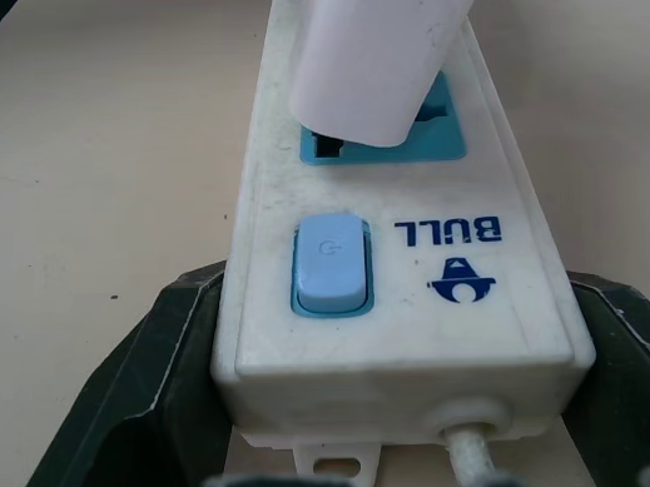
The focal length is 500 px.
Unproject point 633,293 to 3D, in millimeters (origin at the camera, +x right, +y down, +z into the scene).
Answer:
(46, 8, 72)

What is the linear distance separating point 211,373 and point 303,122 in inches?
1.75

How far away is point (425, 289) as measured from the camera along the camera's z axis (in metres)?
0.075

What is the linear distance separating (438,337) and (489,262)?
16 mm

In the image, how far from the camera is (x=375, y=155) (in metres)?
0.095

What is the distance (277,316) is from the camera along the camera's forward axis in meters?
0.074

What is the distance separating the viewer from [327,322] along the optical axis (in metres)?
0.073

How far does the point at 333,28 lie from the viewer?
0.073 meters

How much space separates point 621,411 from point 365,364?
35 mm

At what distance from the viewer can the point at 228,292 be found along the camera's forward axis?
0.078m

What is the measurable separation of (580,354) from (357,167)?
4.9 cm

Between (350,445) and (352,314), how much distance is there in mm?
28

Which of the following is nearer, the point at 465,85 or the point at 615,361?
the point at 615,361

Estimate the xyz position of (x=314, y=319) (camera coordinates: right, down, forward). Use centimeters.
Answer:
(-0.1, 1.1, 7.3)

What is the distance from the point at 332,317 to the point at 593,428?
0.042 m

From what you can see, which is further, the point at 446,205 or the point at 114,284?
the point at 114,284

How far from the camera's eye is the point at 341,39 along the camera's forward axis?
2.91 inches

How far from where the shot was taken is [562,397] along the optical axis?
74 millimetres

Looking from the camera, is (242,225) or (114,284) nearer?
(242,225)

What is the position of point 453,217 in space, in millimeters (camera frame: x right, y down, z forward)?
(22, -5, 84)

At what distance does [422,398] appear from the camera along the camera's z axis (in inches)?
2.90
